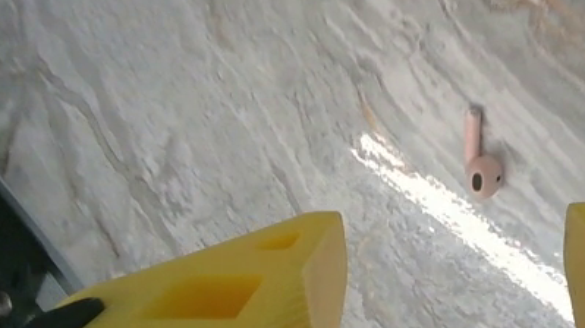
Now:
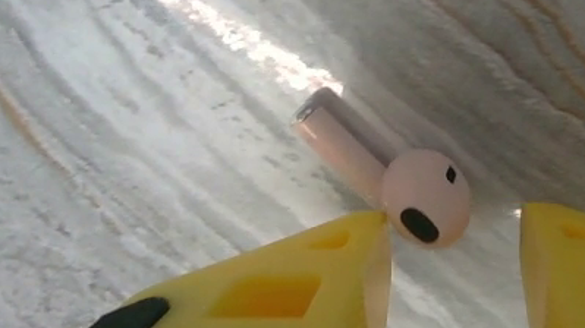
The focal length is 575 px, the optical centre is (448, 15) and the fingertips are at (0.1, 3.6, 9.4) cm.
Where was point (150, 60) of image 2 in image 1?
[431, 87]
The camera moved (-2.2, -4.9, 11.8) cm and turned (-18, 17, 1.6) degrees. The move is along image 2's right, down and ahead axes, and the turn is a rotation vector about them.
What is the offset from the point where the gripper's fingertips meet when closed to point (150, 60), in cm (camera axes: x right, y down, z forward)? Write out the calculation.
Match in image 1: (431, 87)
Lens distortion: small
With the camera's turn undone = (431, 87) rotated by (18, -17, -1.6) degrees = (250, -95)
Shift in y = -95 − 60 = -155 px
Pixels from centre = -95 − 15 = -110 px
Depth = (focal length × move down − pixels from centre × move ahead) / shift = (575 × (-4.9) − (-110) × 11.8) / (-155) = (-2817.5 − (-1298)) / (-155) = -1519.5 / (-155) = 9.8 cm
Right of the camera = (x − centre x) × depth / focal length = (150 − 448) × 9.8 / 575 = -5.1 cm
Down from the camera = (y − centre y) × depth / focal length = (60 − 15) × 9.8 / 575 = 0.8 cm
From the fingertips = (right, down, depth) − fingertips = (-5.1, 0.8, 9.8) − (0.1, 3.6, 9.4) = (-5.2, -2.8, 0.4) cm
Would the fingertips close on that exact spot? no
